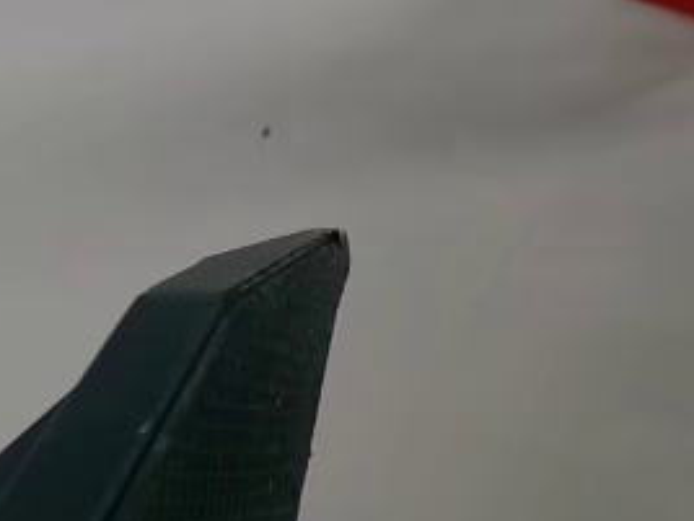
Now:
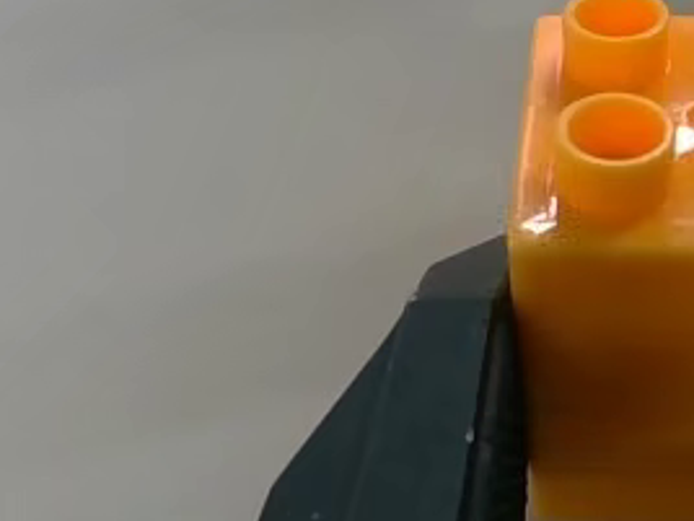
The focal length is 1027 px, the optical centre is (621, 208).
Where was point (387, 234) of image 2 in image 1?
hidden
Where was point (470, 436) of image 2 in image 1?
on the gripper
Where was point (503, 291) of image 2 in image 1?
on the gripper
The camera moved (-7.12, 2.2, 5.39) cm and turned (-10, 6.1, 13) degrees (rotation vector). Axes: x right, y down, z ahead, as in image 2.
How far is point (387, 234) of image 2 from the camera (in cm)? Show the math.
Match in image 1: hidden, so can't triangulate
Estimated depth ≈ 12.6 cm
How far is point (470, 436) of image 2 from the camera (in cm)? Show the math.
Match in image 1: it moves with the camera, so can't triangulate
Estimated depth ≈ 6.5 cm
